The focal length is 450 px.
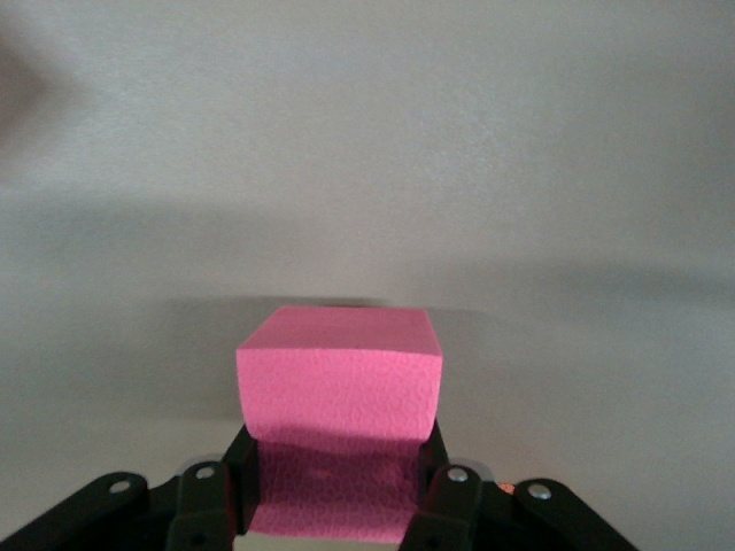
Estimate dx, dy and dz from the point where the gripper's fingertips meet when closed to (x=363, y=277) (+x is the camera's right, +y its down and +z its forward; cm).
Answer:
(0.7, -6.4, 5.5)

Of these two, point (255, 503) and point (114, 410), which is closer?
point (255, 503)

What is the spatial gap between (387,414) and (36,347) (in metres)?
0.188

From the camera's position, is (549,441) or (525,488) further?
(549,441)

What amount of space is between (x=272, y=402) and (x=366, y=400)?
2.8 centimetres

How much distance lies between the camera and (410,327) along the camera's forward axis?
6.16 inches

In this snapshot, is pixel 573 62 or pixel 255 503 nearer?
pixel 255 503

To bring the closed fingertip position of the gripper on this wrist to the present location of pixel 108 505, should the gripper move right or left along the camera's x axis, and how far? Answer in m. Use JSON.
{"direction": "left", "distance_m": 0.049}

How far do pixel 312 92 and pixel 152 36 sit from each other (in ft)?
0.240

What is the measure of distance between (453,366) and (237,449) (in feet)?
0.428

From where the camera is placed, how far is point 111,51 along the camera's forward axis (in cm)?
19.3

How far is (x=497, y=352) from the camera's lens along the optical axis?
0.759 ft

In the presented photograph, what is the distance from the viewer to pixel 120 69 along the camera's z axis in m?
0.194

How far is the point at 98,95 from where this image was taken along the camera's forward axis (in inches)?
7.71

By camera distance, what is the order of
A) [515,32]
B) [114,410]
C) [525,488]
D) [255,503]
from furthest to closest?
[114,410], [515,32], [255,503], [525,488]

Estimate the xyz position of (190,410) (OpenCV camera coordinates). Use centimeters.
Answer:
(-9.2, 6.6, 22.6)

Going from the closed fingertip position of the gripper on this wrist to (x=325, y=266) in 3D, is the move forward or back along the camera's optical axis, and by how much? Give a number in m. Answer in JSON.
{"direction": "forward", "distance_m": 0.053}

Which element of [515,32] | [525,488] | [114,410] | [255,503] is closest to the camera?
[525,488]

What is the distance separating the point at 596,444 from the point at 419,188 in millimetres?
173

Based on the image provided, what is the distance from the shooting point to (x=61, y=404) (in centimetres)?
22.1

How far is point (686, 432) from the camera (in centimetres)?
24.8

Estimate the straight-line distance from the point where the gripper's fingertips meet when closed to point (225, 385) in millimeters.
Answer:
88

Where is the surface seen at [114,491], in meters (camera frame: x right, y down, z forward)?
(-0.061, 0.050, 0.104)

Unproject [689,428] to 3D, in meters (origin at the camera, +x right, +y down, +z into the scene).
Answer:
(0.179, 0.083, 0.248)

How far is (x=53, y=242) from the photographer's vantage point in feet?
0.677

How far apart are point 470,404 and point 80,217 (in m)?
0.213

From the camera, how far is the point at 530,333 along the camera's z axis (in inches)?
9.07
